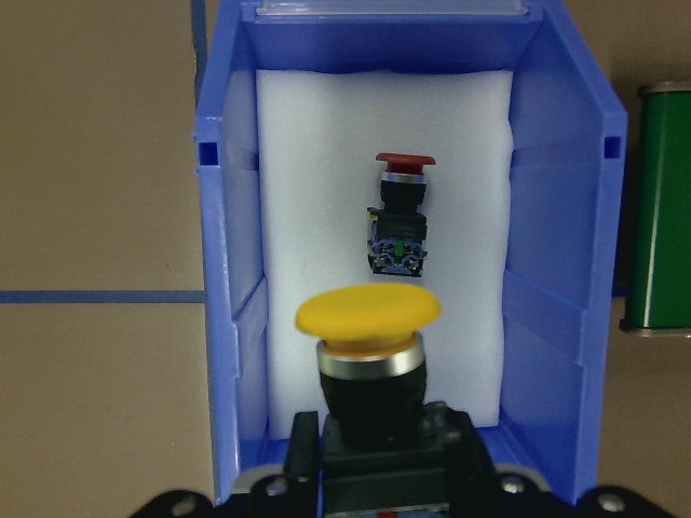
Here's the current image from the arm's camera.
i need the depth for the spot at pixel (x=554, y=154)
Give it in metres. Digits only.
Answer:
0.283
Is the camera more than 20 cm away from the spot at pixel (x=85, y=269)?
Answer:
Yes.
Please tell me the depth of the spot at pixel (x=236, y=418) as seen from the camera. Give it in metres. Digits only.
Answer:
0.253
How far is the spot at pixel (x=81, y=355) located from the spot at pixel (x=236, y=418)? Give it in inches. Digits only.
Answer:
7.8
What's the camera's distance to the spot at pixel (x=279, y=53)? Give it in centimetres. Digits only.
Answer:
31.6
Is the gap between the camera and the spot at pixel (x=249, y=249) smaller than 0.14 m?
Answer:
No.
